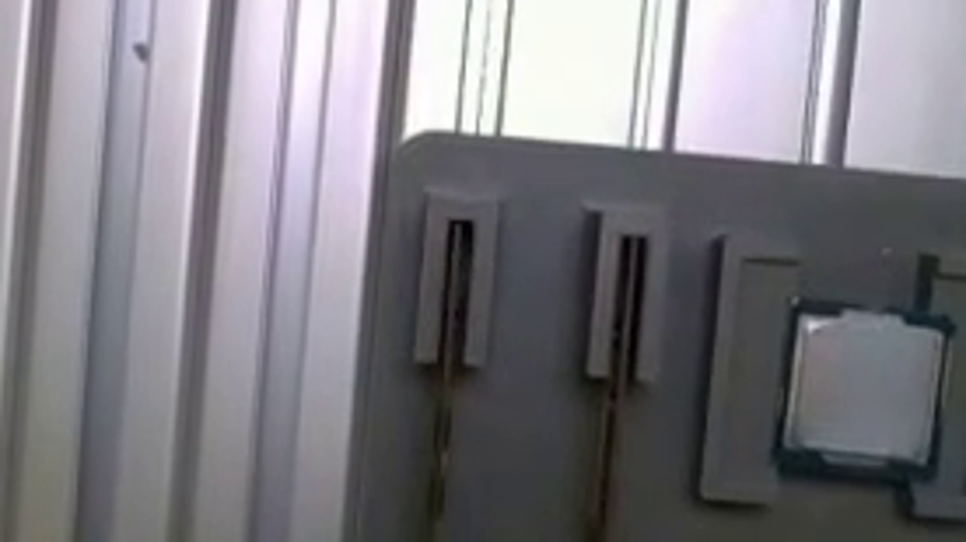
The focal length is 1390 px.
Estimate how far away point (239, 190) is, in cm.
31.1
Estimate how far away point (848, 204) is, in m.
0.307
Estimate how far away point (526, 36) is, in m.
0.310
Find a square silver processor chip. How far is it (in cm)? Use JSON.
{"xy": [866, 365], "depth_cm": 29.8}
